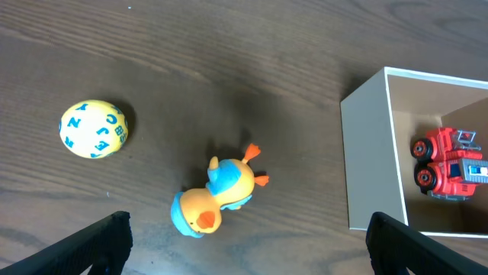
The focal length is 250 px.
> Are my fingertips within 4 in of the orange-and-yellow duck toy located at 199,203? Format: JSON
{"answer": false}
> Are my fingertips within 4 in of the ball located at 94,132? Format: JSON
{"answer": false}
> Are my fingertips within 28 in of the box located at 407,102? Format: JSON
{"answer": true}
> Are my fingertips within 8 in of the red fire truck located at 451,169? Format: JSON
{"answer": false}
